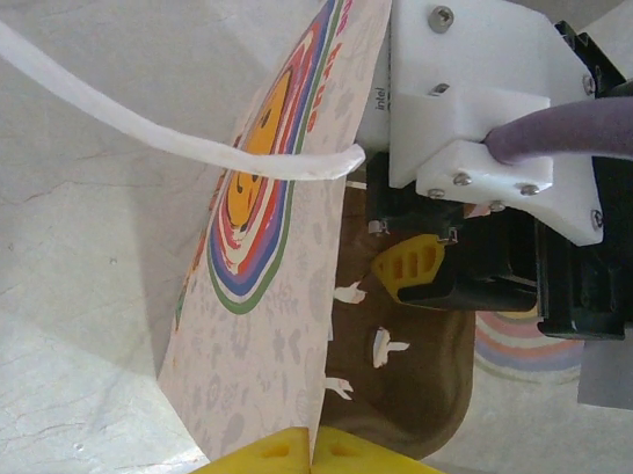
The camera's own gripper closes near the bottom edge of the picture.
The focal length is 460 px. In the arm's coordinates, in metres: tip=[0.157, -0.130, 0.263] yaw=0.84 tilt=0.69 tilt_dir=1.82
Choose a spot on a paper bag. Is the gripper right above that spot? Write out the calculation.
Paper bag: pixel (253, 325)
Spot straight below the gripper: (258, 422)
Offset right in the picture ≈ 0.002 m
Offset up in the picture ≈ 0.026 m
Picture right, in the arm's axes = (cos(yaw), sin(yaw)) = (cos(0.84), sin(0.84)) = (0.667, 0.745)
Picture up, in the arm's axes = (-sin(yaw), cos(yaw)) = (-0.745, 0.667)
Move = offset right · picture right + offset up · picture up = 0.002 · (0.667, 0.745) + 0.026 · (-0.745, 0.667) = (-0.018, 0.019) m
Target = tip + move = (0.157, -0.130) + (-0.018, 0.019) = (0.139, -0.111) m
Length of the move = √((-0.018)² + 0.019²) = 0.026 m
Lined up (within 0.02 m)? 0.026 ≥ 0.02, so no
